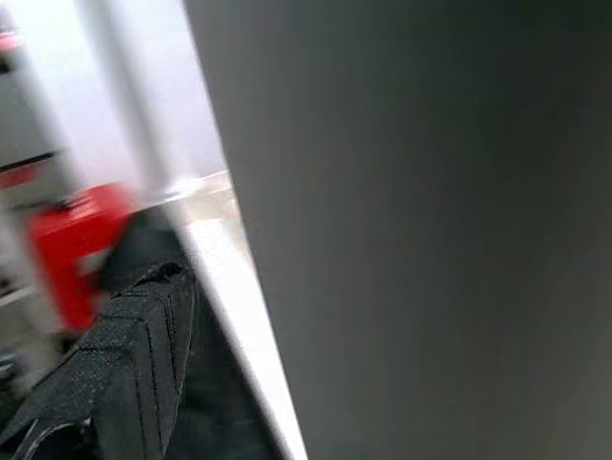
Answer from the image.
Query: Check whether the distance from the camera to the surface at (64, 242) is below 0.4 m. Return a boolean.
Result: false
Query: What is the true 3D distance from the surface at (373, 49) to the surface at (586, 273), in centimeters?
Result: 3.0 cm
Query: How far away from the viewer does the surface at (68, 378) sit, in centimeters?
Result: 6.6 cm
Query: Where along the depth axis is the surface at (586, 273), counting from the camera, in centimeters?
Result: 3.6 cm
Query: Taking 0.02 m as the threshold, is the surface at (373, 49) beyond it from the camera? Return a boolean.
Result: true
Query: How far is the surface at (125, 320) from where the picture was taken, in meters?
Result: 0.076 m
